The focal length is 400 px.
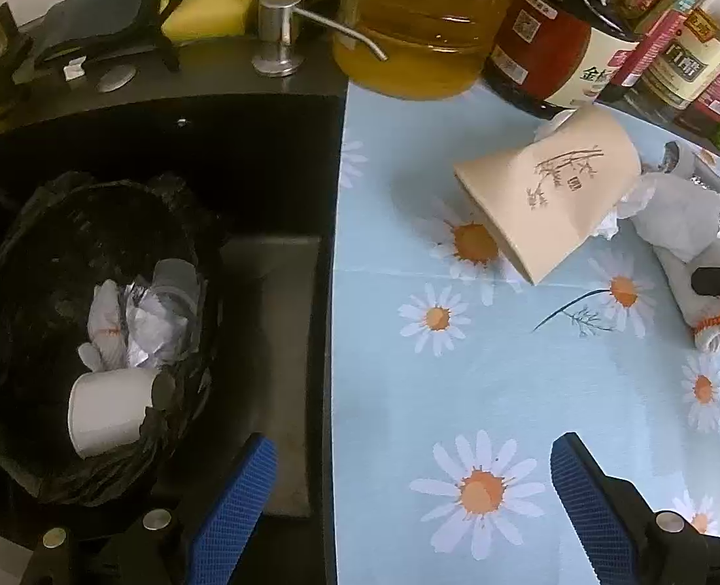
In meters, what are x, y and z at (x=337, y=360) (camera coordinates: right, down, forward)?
(-0.011, 0.032, 0.187)

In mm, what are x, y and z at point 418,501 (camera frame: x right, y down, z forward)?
(25, 96, 167)

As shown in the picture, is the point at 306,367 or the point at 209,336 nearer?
the point at 209,336

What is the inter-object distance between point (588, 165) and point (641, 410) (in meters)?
0.15

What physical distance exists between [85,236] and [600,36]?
1.461ft

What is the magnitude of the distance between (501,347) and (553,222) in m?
0.07

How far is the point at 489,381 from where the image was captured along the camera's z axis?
7.53 inches

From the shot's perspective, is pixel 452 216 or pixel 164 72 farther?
pixel 164 72

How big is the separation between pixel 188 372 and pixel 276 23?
229mm

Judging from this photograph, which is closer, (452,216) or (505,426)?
(505,426)

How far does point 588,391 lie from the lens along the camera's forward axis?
193 mm

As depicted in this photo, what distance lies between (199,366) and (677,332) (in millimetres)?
320

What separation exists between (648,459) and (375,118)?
27.5 centimetres

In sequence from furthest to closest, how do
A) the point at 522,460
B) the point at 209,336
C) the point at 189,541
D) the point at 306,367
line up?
the point at 306,367
the point at 209,336
the point at 522,460
the point at 189,541

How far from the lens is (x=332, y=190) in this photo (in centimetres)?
22.6

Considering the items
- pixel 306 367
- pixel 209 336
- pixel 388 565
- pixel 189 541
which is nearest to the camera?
pixel 189 541

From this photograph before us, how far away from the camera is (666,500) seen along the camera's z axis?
0.557ft

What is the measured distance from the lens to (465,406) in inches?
7.31

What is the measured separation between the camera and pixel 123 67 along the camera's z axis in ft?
0.85

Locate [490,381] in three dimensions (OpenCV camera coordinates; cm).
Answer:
(6.5, 4.5, 19.1)

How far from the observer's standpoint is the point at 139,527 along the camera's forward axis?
2.58 inches

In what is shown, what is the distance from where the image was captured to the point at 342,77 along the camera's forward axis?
0.854ft

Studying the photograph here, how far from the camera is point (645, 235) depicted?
0.731 feet
